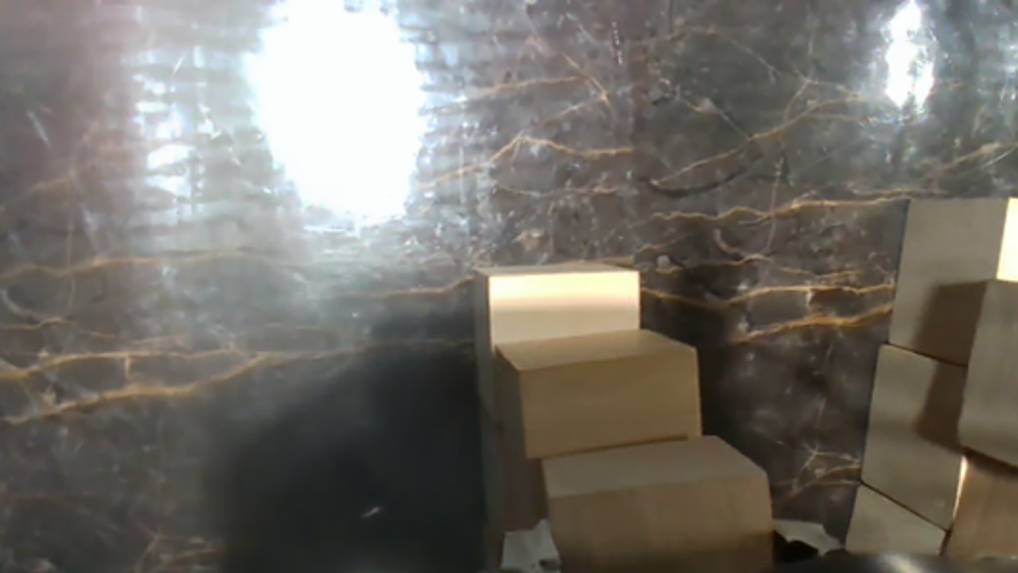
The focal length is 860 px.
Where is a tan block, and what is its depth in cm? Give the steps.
Pixel: (657, 505)
Edges: (557, 543), (771, 512)
Apparent size = √((771 - 557)² + (543 - 512)²) = 216 px
Physical size ≈ 4.5 cm
Depth = focal length × physical size / apparent size = 860 × 4.5 / 216 = 17.9 cm
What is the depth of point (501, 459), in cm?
28.4
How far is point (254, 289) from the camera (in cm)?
31.1
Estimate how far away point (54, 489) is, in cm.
31.1
